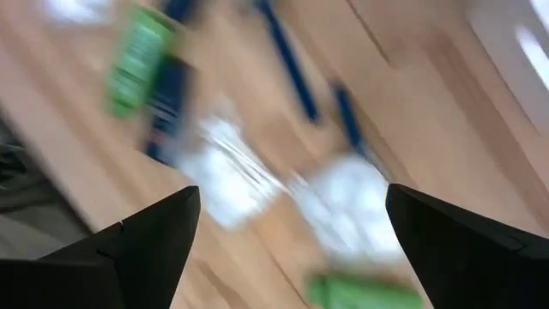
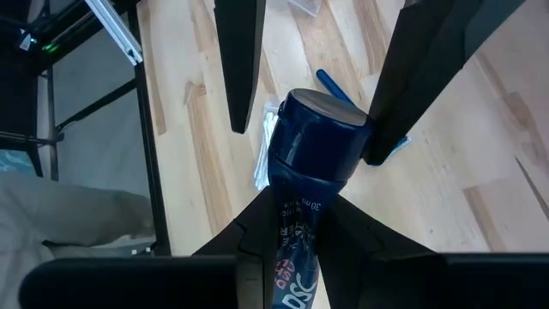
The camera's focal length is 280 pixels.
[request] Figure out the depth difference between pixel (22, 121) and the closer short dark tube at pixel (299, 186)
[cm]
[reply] Depth difference is 183.4 centimetres.
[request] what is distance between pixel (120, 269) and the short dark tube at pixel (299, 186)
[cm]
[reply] About 5.3 centimetres.
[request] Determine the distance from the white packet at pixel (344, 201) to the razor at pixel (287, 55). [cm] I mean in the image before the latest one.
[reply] 12.9 centimetres
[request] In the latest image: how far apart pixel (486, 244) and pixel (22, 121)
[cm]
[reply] They're about 257.1 centimetres apart.
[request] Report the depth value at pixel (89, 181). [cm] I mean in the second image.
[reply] It's 168.1 centimetres away.
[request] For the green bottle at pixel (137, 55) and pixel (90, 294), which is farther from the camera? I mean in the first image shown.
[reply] The green bottle at pixel (137, 55) is the farther one.
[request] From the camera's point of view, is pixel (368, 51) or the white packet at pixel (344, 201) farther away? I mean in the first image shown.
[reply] That would be the white packet at pixel (344, 201).
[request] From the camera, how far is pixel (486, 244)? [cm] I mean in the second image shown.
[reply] Approximately 21.9 centimetres.
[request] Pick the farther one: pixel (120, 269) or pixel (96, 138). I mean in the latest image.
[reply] Pixel (96, 138), it's more distant.
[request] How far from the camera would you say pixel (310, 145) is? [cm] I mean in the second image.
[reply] Approximately 7.5 centimetres.
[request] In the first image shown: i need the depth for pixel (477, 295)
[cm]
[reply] 7.1 centimetres from the camera.
